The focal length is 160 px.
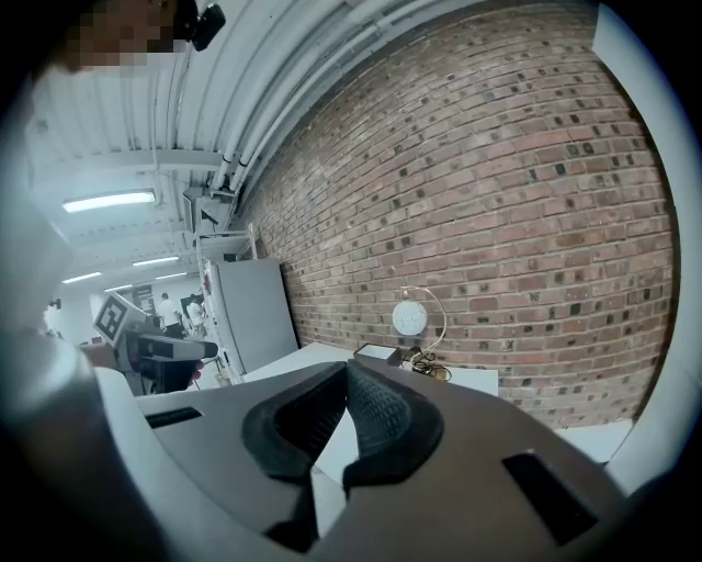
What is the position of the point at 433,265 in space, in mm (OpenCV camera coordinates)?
(337, -45, 621)

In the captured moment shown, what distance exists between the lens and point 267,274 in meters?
1.257

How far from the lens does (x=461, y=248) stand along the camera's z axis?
1.781 ft

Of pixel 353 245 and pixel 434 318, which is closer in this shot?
pixel 434 318

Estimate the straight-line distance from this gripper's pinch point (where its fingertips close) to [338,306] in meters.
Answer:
0.938

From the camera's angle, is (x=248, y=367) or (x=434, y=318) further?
(x=248, y=367)

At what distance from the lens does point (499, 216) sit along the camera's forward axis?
0.433 metres

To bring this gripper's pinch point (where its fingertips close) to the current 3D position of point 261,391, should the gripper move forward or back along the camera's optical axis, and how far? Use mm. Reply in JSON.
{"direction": "back", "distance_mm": 48}

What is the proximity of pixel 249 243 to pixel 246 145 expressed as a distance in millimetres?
1115

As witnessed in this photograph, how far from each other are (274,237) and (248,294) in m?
0.623

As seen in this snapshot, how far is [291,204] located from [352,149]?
0.666 metres

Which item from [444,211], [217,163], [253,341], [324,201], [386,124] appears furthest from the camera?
[217,163]

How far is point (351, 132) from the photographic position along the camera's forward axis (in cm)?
74.9

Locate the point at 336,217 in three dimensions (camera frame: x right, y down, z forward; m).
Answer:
(-0.079, -0.339, 0.926)

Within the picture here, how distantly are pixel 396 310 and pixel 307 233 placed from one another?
823 millimetres

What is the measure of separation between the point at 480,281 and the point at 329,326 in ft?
3.055

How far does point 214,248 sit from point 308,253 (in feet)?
4.590

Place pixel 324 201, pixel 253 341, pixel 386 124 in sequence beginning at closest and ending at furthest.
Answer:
pixel 386 124, pixel 324 201, pixel 253 341

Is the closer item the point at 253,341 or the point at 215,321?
the point at 253,341

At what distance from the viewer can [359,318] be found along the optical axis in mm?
932

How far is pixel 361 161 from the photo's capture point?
0.752 m

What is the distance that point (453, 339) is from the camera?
0.600 meters

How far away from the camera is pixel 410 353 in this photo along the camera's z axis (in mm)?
733

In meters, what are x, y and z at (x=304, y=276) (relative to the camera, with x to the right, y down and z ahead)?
(-0.344, -0.003, 1.228)

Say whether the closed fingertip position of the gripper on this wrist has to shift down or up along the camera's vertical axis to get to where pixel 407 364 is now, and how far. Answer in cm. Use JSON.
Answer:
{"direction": "down", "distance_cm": 37.7}

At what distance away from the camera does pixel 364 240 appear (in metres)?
0.825

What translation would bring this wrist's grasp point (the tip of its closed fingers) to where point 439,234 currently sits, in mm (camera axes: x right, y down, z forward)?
(355, -216, 482)
